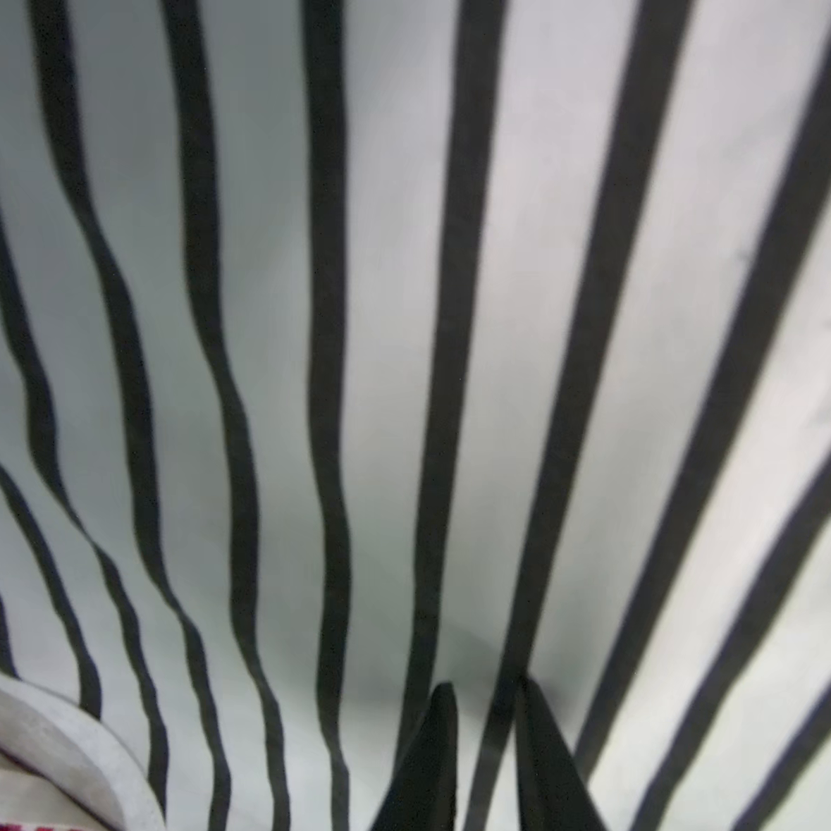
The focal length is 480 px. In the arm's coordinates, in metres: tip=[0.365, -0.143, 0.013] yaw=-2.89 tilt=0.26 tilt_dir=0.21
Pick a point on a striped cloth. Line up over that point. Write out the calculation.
Striped cloth: at (608, 347)
Going straight down, the gripper lands at: (485, 690)
Offset right in the picture ≈ 0.016 m
Offset up in the picture ≈ 0.068 m
Picture right, in the arm's axes = (cos(yaw), sin(yaw)) = (cos(-2.89), sin(-2.89)) = (-0.969, -0.249)
Picture up, in the arm's axes = (-sin(yaw), cos(yaw)) = (0.249, -0.969)
Move = offset right * picture right + offset up * picture up = 0.016 * (-0.969, -0.249) + 0.068 * (0.249, -0.969) = (0.001, -0.070) m
Target = tip + move = (0.365, -0.143) + (0.001, -0.070) = (0.366, -0.213) m
Distance to move = sqrt(0.001^2 + (-0.070)^2) = 0.070 m
Lined up to begin with (within 0.02 m)? 0.070 >= 0.02, so no
